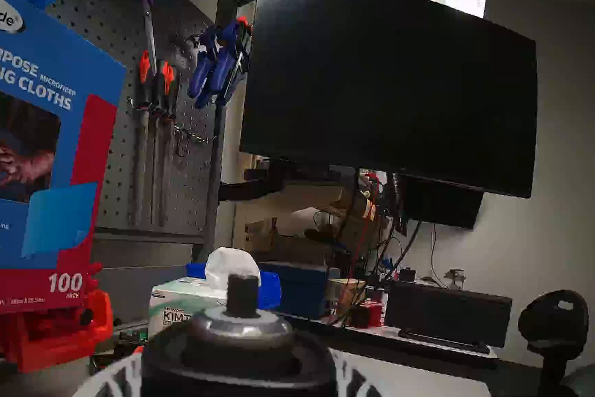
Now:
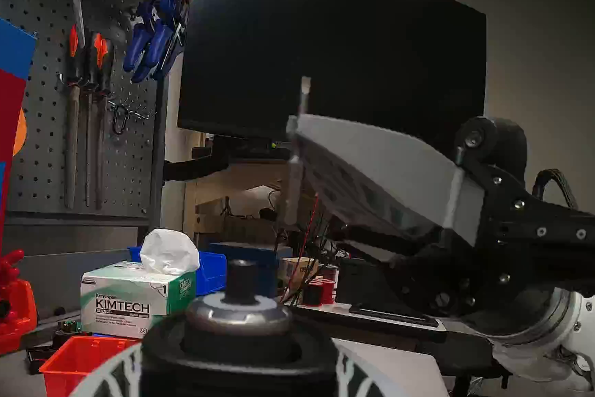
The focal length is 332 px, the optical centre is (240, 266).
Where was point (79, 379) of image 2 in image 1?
hidden
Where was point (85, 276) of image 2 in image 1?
[155, 289]
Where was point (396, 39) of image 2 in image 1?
[450, 67]
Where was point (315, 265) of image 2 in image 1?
[364, 287]
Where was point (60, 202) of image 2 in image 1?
[127, 219]
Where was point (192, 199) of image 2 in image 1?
[242, 218]
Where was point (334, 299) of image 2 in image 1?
[382, 323]
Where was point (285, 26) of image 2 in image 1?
[344, 54]
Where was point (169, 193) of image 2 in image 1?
[222, 213]
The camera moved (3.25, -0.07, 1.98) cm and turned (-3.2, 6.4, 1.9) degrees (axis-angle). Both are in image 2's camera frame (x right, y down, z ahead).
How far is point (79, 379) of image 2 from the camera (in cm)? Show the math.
In image 1: hidden, so can't triangulate
Depth ≈ 31.2 cm
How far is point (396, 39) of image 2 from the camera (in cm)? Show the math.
In image 1: (450, 67)
Lens distortion: too large to triangulate
Depth ≈ 55.8 cm
